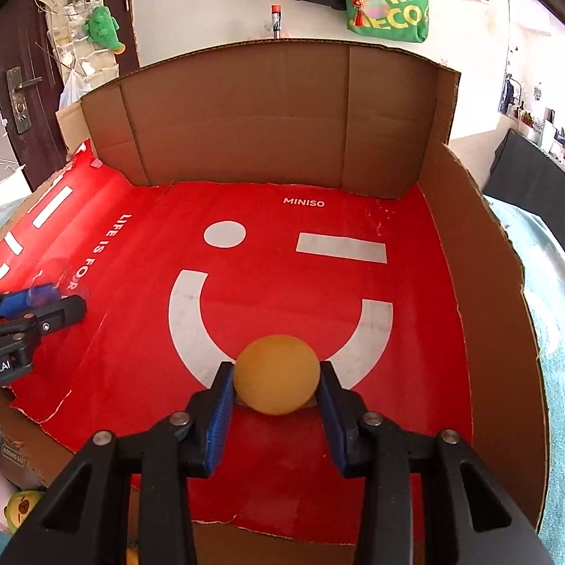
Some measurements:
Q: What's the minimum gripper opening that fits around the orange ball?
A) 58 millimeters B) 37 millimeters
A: B
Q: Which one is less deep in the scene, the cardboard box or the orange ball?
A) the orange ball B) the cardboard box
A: A
